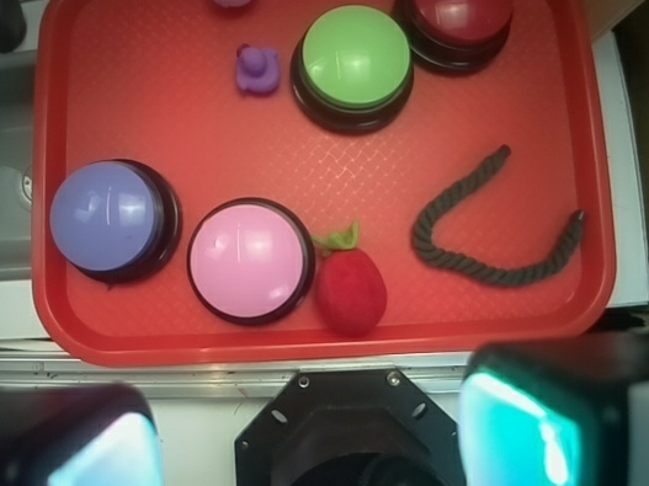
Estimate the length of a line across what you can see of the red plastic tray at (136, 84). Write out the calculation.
True span ≈ 41.1 cm
Edges: (35, 164), (606, 164)
Span in pixels = 606 - 35 = 571 px
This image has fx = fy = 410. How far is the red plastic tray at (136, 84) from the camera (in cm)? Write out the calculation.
Depth = focal length × true span / span in pixels = 410 × 41.1 / 571 = 29.5 cm
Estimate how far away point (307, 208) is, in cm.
29.3
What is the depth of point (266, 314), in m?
0.266
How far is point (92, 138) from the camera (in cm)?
29.6
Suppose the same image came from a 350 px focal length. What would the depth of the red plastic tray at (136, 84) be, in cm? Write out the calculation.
Depth = focal length × true span / span in pixels = 350 × 41.1 / 571 = 25.2 cm
